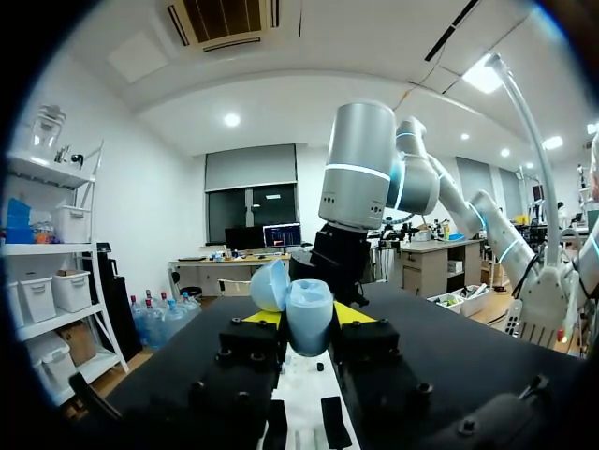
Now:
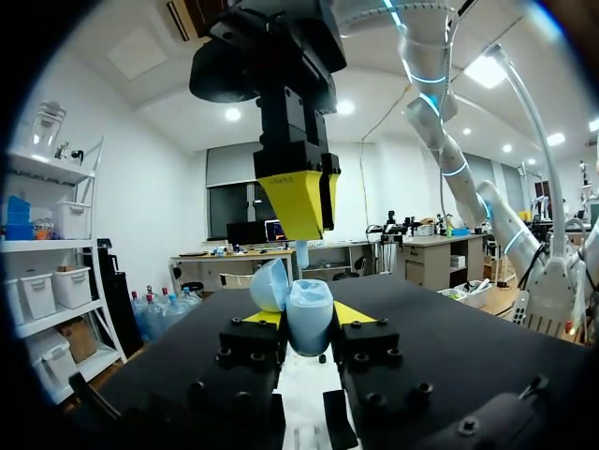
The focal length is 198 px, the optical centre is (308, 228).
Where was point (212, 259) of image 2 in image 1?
[211, 264]
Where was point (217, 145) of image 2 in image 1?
[216, 150]
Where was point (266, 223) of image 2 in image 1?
[264, 228]
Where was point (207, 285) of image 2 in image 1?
[205, 290]
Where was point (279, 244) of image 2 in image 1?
[277, 249]
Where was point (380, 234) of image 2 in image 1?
[377, 240]
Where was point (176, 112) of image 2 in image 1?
[175, 117]
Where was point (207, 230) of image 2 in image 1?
[205, 234]
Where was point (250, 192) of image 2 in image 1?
[248, 197]
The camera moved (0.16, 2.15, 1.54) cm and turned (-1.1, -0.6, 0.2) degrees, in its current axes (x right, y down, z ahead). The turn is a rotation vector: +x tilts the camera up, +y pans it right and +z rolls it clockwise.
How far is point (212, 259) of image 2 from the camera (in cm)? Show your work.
In image 1: (211, 264)
Lens distortion: too large to triangulate
Depth ≈ 211.0 cm
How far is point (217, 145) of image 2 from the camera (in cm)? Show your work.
In image 1: (216, 150)
Lens distortion: too large to triangulate
Depth ≈ 279.8 cm
